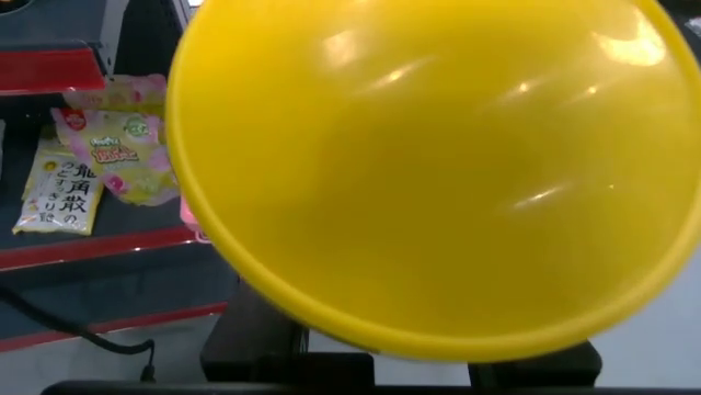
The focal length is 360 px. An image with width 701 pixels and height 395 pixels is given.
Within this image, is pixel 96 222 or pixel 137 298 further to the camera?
pixel 137 298

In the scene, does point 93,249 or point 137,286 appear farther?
point 137,286

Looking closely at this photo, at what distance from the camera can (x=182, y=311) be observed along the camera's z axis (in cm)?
101.4

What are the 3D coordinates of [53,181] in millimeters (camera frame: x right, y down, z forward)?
(-579, -33, 701)

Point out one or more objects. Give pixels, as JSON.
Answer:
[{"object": "yellow can lid", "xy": [439, 165]}]

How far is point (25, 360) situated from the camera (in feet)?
3.24

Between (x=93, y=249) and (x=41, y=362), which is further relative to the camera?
(x=41, y=362)

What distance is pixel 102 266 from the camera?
1.02 meters

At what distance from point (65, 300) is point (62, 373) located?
20.1 cm

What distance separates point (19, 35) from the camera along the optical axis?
0.35 m

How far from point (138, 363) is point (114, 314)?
0.16 m

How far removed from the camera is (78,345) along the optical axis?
101.7 cm

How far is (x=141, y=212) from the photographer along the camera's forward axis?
720mm

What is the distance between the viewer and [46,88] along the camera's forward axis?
1.204ft

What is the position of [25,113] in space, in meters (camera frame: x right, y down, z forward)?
(-0.679, -0.178, 0.753)

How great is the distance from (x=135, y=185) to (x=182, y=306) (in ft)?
1.56

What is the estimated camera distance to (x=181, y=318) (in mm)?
1028

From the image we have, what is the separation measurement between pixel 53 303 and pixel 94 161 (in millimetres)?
611
